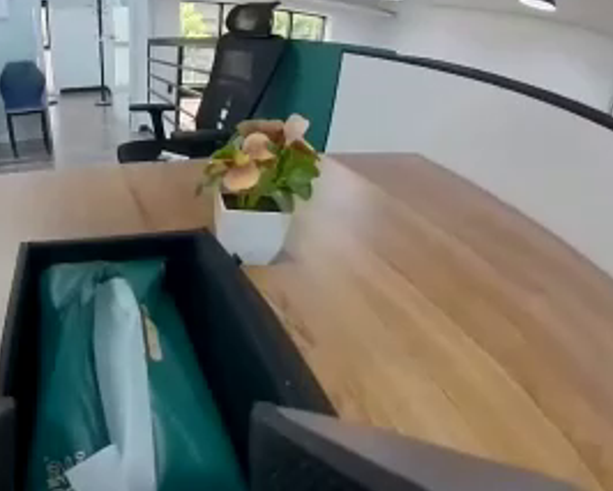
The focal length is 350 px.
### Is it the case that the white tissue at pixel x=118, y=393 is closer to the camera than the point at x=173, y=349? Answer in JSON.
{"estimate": true}

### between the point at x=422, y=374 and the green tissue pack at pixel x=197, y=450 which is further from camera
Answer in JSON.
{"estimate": "point at x=422, y=374"}

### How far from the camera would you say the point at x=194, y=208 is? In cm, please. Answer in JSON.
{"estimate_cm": 44}

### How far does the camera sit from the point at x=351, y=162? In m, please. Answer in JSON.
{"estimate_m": 0.76}

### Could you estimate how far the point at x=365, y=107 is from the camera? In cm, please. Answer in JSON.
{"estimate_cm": 108}

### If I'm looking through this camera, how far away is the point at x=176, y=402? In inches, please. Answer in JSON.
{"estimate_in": 5}

